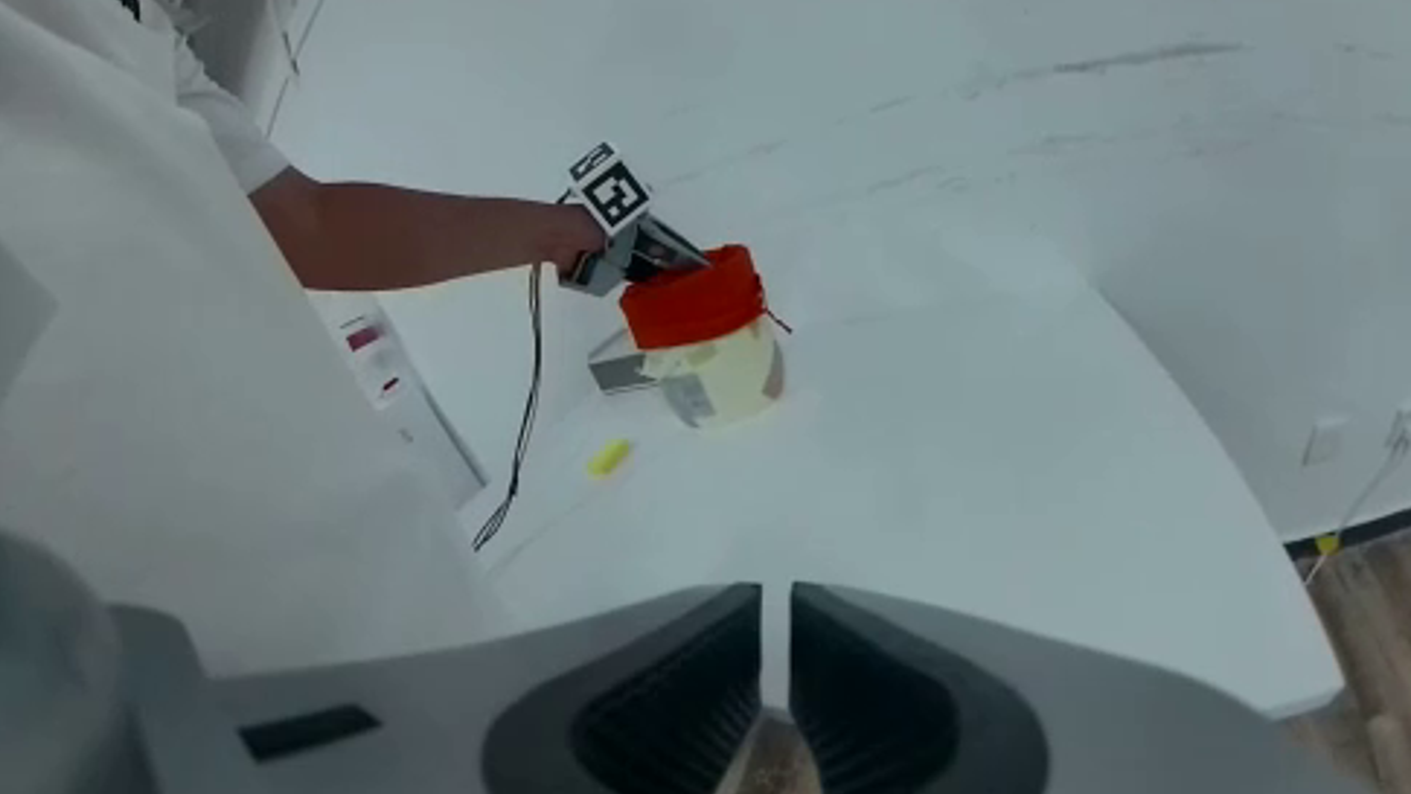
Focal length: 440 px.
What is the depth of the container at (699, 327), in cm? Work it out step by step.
Physical size ≈ 15.9 cm
Edges: (645, 363), (765, 320)
Apparent size = sqrt((765 - 645)^2 + (363 - 320)^2) = 127 px
Depth = focal length * physical size / apparent size = 440 * 15.9 / 127 = 55.1 cm
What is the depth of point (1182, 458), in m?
0.27
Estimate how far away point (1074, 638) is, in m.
0.20
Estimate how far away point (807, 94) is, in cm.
58.5
